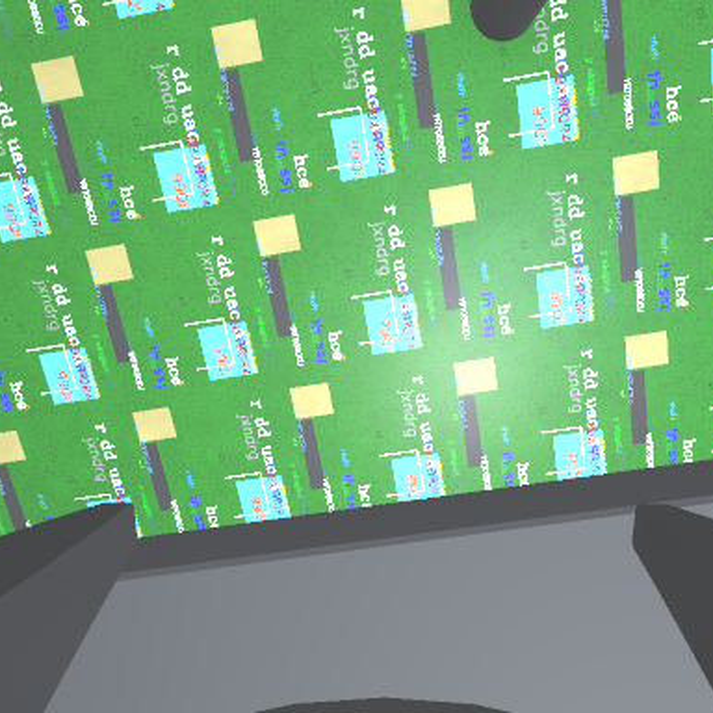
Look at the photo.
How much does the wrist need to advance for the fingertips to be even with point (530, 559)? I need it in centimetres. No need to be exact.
9cm.
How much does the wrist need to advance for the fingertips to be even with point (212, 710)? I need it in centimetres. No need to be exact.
9cm.
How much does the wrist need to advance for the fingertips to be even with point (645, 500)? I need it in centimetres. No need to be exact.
9cm.
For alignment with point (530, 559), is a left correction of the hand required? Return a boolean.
False
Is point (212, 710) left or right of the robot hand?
Left.
